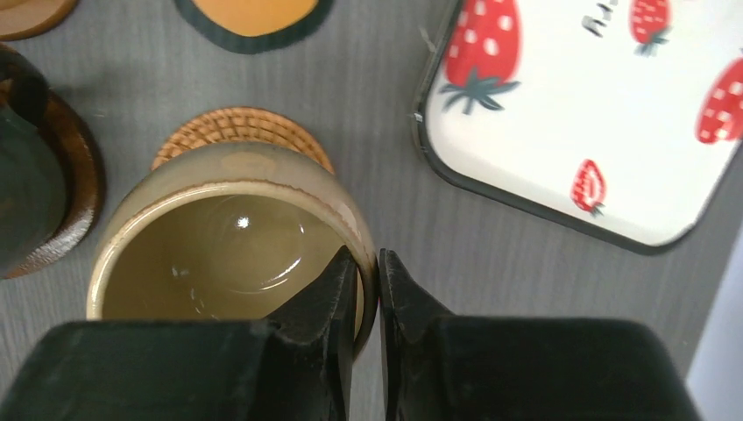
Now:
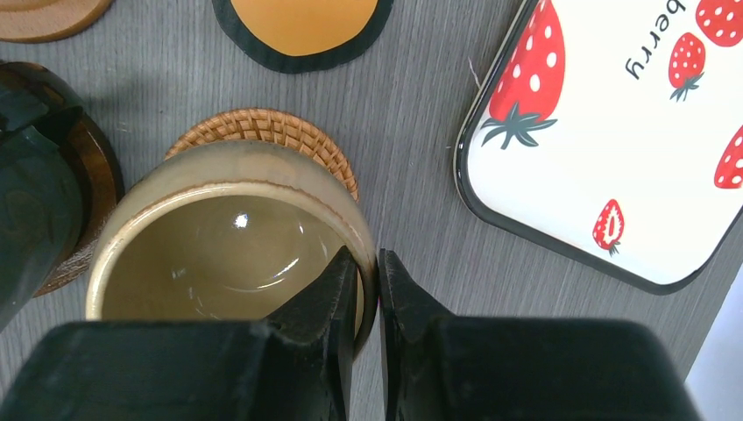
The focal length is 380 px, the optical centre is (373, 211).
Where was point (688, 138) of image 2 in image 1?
[662, 93]
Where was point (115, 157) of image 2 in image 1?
[94, 140]
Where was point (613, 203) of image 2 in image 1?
[590, 163]
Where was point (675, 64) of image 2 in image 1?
[637, 19]
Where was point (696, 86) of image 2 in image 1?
[664, 40]
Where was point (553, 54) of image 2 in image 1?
[506, 17]
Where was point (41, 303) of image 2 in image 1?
[39, 281]
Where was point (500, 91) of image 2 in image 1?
[456, 56]
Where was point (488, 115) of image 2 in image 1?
[446, 80]
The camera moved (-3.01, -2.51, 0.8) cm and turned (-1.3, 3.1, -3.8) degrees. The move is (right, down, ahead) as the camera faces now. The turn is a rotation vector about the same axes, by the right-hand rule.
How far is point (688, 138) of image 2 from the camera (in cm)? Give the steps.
Same point in image 1: (662, 93)
Lens distortion: small
With the camera's turn undone = (662, 93) rotated by (1.3, -3.1, 3.8) degrees = (640, 106)
Disparity in x = 640 - 688 = -48 px
Pixels from centre = 640 - 373 = 267 px
Depth = (focal length * move right - pixels from centre * move ahead) / disparity = (380 * (-3.01) - 267 * 0.8) / (-48) = (-1143.8 - 213.6) / (-48) = -1357.4 / (-48) = 28.3 cm
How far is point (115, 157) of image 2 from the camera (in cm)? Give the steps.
Same point in image 1: (94, 140)
Lens distortion: small
With the camera's turn undone = (94, 140) rotated by (1.3, -3.1, 3.8) degrees = (65, 108)
Disparity in x = 65 - 115 = -50 px
Pixels from centre = 65 - 373 = -308 px
Depth = (focal length * move right - pixels from centre * move ahead) / disparity = (380 * (-3.01) - (-308) * 0.8) / (-50) = (-1143.8 - (-246.4)) / (-50) = -897.4 / (-50) = 17.9 cm
